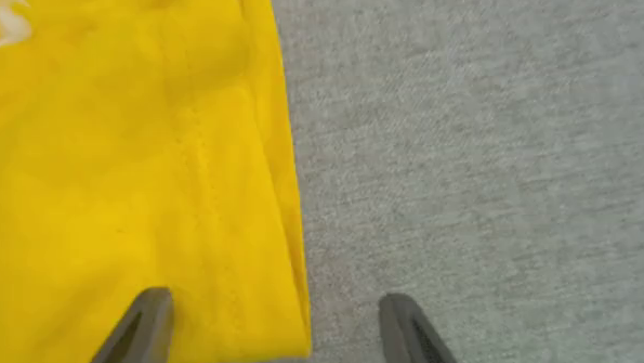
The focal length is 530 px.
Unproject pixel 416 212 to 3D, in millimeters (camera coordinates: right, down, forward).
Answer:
(19, 7, 114)

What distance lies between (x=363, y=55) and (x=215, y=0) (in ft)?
0.115

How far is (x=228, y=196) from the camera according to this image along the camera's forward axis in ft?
0.365

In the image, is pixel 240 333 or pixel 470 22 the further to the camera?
pixel 470 22

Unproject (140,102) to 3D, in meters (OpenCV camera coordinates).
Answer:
(-0.040, -0.018, 0.118)

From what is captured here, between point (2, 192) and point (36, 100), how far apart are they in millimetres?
23

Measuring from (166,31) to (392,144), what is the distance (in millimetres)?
56

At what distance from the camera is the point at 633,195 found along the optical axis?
0.114 metres

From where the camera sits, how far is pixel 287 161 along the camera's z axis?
0.115m

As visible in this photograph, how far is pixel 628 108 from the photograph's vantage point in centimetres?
11.9

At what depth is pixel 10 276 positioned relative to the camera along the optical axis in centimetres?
10.2

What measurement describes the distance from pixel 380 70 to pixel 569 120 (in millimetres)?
40

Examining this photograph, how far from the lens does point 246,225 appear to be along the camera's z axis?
109 mm

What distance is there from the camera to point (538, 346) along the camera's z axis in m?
0.106

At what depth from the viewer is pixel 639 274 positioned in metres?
0.109

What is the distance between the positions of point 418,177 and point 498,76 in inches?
1.10

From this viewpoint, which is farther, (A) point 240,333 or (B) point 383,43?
(B) point 383,43

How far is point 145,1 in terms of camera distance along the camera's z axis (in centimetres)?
12.9

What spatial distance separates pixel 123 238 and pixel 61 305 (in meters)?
0.019

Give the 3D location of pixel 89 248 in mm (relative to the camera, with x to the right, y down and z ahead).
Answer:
(-48, 14, 106)

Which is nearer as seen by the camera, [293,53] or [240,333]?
[240,333]
